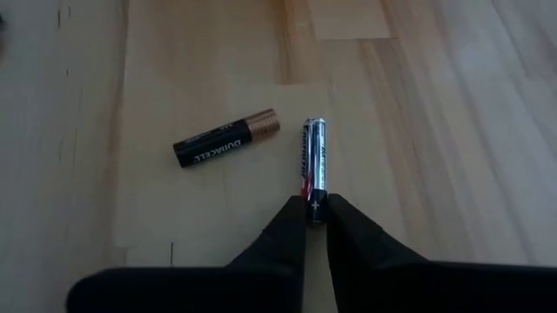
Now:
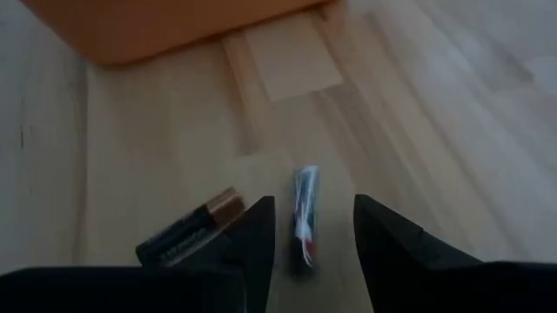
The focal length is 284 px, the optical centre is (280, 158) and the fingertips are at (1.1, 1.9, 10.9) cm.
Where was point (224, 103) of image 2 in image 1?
[271, 34]
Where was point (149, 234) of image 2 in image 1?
[185, 135]
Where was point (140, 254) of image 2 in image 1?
[177, 151]
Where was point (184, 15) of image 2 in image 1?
out of view
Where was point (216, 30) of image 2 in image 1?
out of view
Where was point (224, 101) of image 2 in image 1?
[270, 29]
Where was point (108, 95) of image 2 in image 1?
out of view
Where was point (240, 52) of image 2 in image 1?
out of view
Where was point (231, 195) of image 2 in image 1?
[272, 116]
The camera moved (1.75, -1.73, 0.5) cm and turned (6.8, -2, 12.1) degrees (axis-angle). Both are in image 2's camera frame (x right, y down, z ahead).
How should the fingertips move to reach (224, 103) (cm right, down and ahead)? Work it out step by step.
In image 1: (271, 34)
Lens distortion: small
With the camera's turn undone = (271, 34) rotated by (-6.8, 2, -12.1) degrees = (260, 76)
Disparity in x = 260 - 224 = 36 px
Pixels from centre = 260 - 280 = -20 px
Depth = (focal length * move right - pixels from centre * move ahead) / disparity = (284 * 1.75 - (-20) * 0.5) / 36 = (497 - (-10)) / 36 = 507 / 36 = 14.1 cm
Right of the camera = (x - centre x) * depth / focal length = (224 - 280) * 14.1 / 284 = -2.8 cm
Down from the camera = (y - centre y) * depth / focal length = (103 - 158) * 14.1 / 284 = -2.7 cm
From the fingertips = (right, down, depth) - fingertips = (-2.8, -2.7, 14.1) - (1.1, 1.9, 10.9) = (-3.9, -4.6, 3.2) cm
Between the fingers? no
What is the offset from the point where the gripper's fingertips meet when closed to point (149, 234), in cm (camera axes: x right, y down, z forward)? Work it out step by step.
In image 1: (185, 135)
Lens distortion: small
With the camera's turn undone = (185, 135) rotated by (-6.8, 2, -12.1) degrees = (197, 188)
Disparity in x = 197 - 149 = 48 px
Pixels from centre = 197 - 280 = -83 px
Depth = (focal length * move right - pixels from centre * move ahead) / disparity = (284 * 1.75 - (-83) * 0.5) / 48 = (497 - (-41.5)) / 48 = 538.5 / 48 = 11.2 cm
Right of the camera = (x - centre x) * depth / focal length = (149 - 280) * 11.2 / 284 = -5.2 cm
Down from the camera = (y - centre y) * depth / focal length = (234 - 158) * 11.2 / 284 = 3.0 cm
From the fingertips = (right, down, depth) - fingertips = (-5.2, 3.0, 11.2) - (1.1, 1.9, 10.9) = (-6.3, 1.1, 0.3) cm
Between the fingers? no
